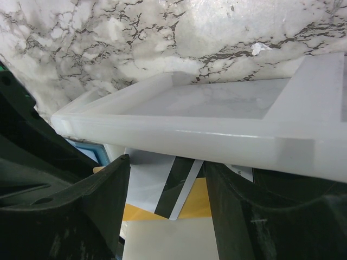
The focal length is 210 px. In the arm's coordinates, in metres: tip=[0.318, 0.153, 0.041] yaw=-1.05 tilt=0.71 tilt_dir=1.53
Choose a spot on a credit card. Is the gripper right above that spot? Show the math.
Credit card: pixel (157, 184)
Where the gripper would land: (166, 159)
Offset right in the picture ≈ -0.003 m
Offset up in the picture ≈ -0.020 m
Picture right, in the arm's axes = (cos(yaw), sin(yaw)) = (cos(-1.05), sin(-1.05)) = (0.498, -0.867)
Picture up, in the arm's axes = (-sin(yaw), cos(yaw)) = (0.867, 0.498)
Move = offset right × picture right + offset up × picture up = -0.003 × (0.498, -0.867) + (-0.020) × (0.867, 0.498) = (-0.019, -0.007) m
Goal = tip + move = (0.318, 0.153) + (-0.019, -0.007) = (0.299, 0.146) m
Length of the move = √((-0.019)² + (-0.007)²) = 0.02025 m
Lined up (within 0.02 m)? 0.02025 ≥ 0.02, so no
